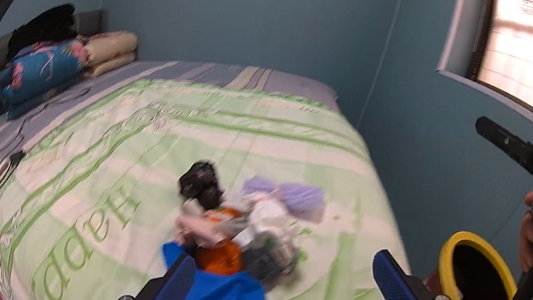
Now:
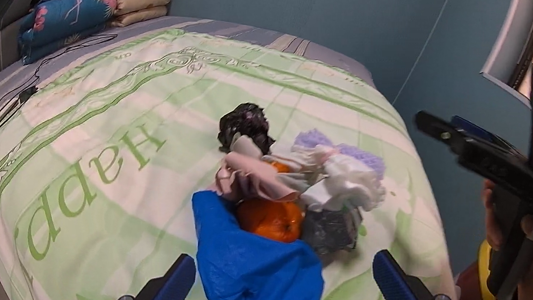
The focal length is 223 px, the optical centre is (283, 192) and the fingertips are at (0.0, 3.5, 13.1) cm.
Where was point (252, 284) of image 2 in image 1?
out of view
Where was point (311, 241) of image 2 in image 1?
[251, 272]
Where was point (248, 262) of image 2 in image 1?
[201, 291]
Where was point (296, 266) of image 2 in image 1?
[238, 291]
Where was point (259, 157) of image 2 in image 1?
[201, 215]
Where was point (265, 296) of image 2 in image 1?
out of view
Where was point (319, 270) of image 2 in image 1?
[261, 293]
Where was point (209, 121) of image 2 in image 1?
[174, 178]
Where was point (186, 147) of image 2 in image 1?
[156, 205]
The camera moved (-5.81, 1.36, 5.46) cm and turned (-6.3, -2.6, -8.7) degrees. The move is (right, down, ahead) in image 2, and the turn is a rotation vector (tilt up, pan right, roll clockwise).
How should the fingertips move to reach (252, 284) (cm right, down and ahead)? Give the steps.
Same point in image 1: out of view, so can't triangulate
Depth by eye ≈ 14.4 cm
Right of the camera ≈ -2.2 cm
Down from the camera ≈ 6.4 cm
Offset = (right, down, depth) − fingertips = (-2.2, 6.4, 14.4) − (0.0, 3.5, 13.1) = (-2.2, 2.9, 1.3) cm
Between the fingers? no
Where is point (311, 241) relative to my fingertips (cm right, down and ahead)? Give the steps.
Same point in image 1: (251, 272)
Lens distortion: too large to triangulate
Depth by eye ≈ 18.2 cm
Right of the camera ≈ 2.4 cm
Down from the camera ≈ 4.1 cm
Offset = (right, down, depth) − fingertips = (2.4, 4.1, 18.2) − (0.0, 3.5, 13.1) = (2.4, 0.6, 5.1) cm
Between the fingers? no
